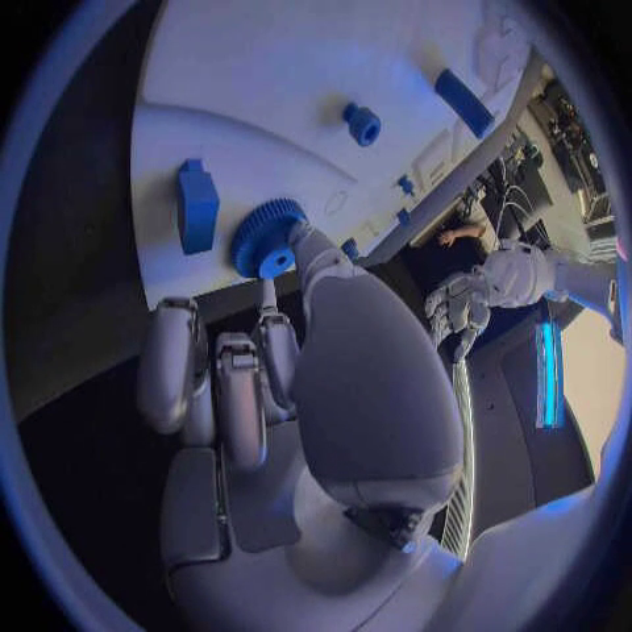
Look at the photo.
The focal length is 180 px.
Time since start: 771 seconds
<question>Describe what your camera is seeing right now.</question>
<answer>A grey robot hand is reaching over a white surface where several blue parts lie, with another robot hand and a cluttered room off to the right.</answer>
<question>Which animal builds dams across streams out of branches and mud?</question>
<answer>The beaver</answer>
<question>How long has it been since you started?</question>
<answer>It has been 771 seconds since the start.</answer>
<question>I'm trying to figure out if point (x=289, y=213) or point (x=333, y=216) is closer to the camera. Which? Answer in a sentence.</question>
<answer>I'd say point (x=289, y=213).</answer>
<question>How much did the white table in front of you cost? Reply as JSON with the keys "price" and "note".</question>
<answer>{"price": null, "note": "The photo can't show what the table cost."}</answer>
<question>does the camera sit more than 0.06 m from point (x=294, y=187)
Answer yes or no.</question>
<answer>yes</answer>
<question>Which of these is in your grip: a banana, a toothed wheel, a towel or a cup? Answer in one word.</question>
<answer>Wheel</answer>
